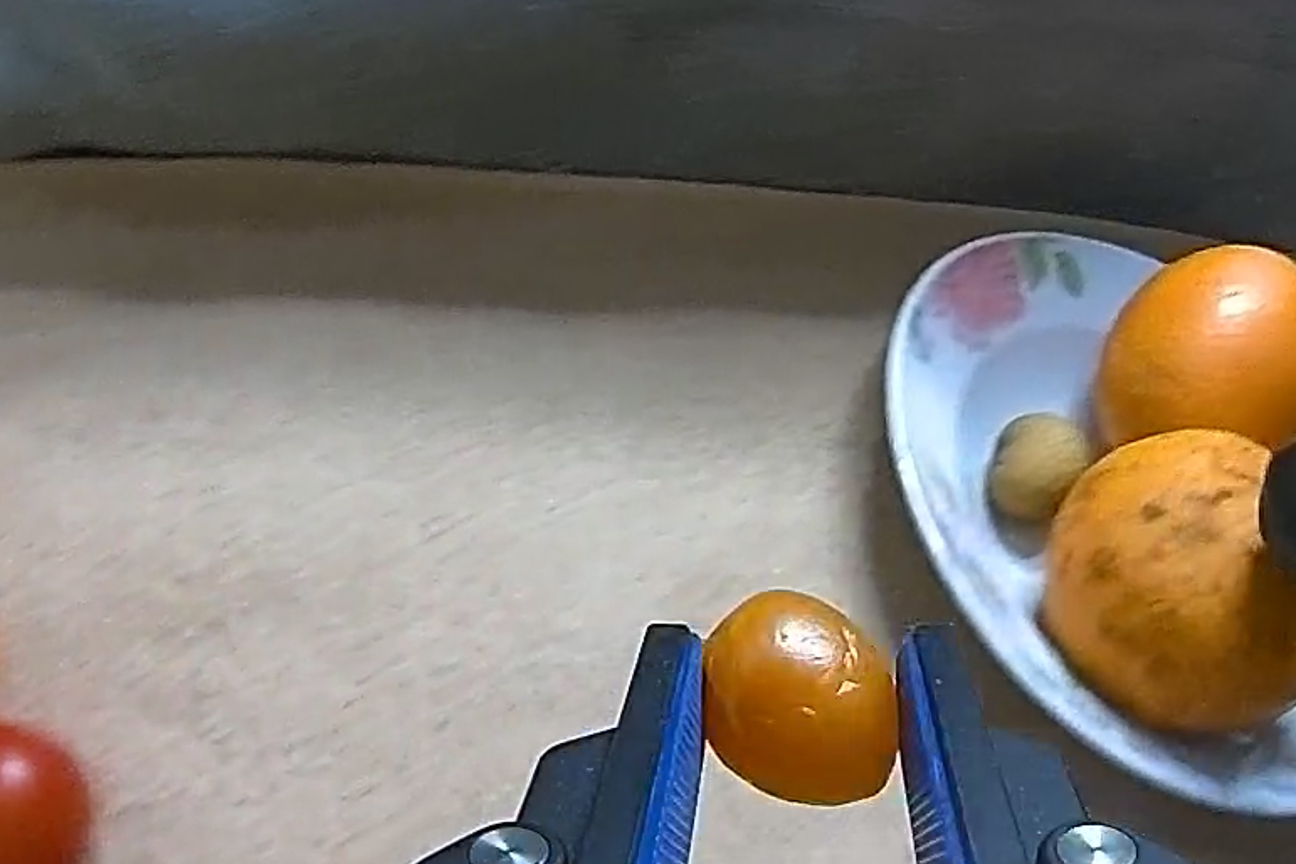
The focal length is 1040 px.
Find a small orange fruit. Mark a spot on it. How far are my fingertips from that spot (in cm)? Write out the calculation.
Where the fingertips would meet: at (799, 660), depth ≈ 13.1 cm
Small orange fruit: at (799, 688), depth ≈ 11.2 cm
Forward = object depth - fingertip depth = 11.2 - 13.1 = -1.9 cm
Right of the fingertips ≈ 0.0 cm
Down from the fingertips ≈ -0.2 cm
Straight-line distance = √(forward² + right² + down²) = √((-1.9)² + 0.0² + (-0.2)²) = 1.9 cm
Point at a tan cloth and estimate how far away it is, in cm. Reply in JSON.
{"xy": [313, 491], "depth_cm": 19.2}
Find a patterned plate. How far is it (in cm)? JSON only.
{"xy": [1004, 325], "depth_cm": 28.1}
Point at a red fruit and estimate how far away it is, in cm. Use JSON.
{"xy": [4, 795], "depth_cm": 11.3}
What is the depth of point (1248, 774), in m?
0.200
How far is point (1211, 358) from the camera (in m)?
0.245
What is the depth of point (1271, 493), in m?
0.175
